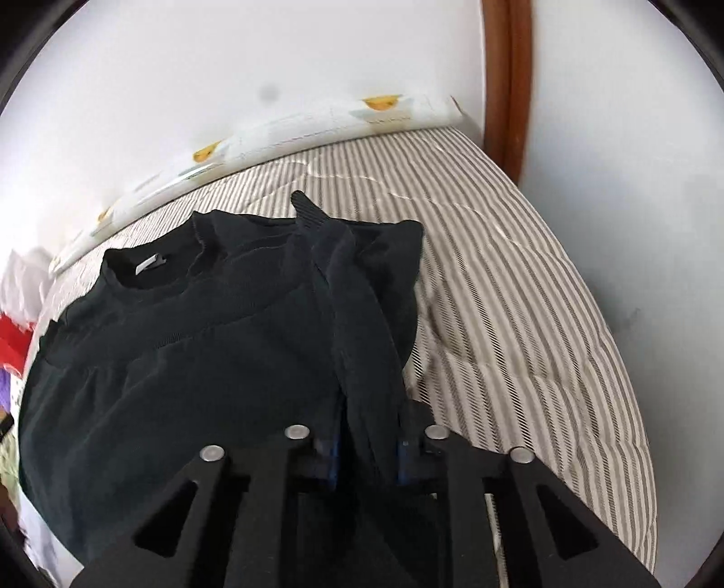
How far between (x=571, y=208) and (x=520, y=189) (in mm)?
121

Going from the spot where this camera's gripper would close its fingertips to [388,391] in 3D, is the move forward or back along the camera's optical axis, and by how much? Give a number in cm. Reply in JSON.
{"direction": "back", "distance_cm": 2.7}

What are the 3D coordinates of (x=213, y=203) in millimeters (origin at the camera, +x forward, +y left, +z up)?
(279, 180, 124)

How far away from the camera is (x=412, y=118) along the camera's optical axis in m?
0.28

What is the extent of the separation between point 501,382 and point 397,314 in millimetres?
66

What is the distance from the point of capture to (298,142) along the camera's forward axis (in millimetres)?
294

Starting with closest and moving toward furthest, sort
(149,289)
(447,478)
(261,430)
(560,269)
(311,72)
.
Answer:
1. (447,478)
2. (261,430)
3. (560,269)
4. (149,289)
5. (311,72)

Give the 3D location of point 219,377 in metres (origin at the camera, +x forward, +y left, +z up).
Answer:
(0.138, 0.082, -0.039)

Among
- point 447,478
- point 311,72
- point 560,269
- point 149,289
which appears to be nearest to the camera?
point 447,478

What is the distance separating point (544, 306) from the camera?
0.486 feet

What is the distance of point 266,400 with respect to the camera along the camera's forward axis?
130mm

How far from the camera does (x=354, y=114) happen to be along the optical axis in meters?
0.28

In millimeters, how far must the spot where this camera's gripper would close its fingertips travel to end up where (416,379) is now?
26

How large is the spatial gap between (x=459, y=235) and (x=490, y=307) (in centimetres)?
6.3

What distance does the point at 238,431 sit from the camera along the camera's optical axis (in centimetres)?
12.4

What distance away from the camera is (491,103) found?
0.979ft

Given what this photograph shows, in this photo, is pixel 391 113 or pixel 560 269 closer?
pixel 560 269

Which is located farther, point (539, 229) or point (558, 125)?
point (558, 125)

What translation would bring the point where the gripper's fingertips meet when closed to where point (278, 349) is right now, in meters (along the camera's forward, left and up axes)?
(0.016, 0.048, 0.014)

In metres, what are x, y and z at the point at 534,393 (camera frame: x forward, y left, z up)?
(0.122, -0.087, -0.044)

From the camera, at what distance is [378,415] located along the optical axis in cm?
9.5

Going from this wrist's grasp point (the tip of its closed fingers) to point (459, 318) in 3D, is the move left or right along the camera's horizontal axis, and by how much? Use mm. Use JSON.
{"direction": "right", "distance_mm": 52}

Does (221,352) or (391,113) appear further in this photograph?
(391,113)

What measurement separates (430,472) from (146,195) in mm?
479

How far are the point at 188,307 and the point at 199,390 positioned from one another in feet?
0.23

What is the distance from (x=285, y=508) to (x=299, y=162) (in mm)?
336

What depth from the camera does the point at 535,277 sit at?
161mm
